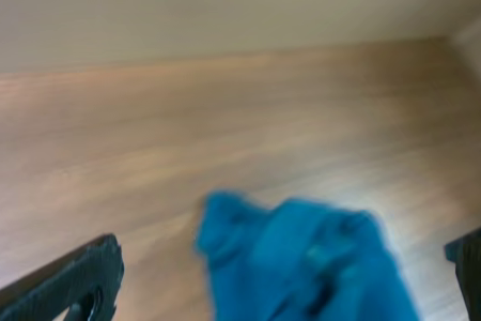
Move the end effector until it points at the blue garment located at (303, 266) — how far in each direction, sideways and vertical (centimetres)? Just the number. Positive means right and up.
(1.2, -24.8)
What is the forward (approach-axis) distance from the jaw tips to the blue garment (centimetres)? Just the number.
21.9
